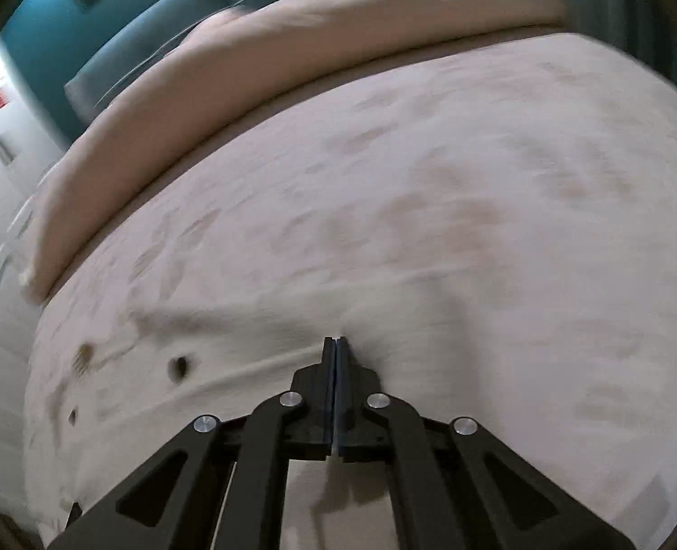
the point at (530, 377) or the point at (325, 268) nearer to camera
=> point at (530, 377)
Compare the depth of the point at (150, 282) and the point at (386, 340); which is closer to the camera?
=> point at (386, 340)
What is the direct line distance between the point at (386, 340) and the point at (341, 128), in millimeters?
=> 202
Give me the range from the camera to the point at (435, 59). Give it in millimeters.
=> 293
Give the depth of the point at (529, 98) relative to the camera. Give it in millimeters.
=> 177
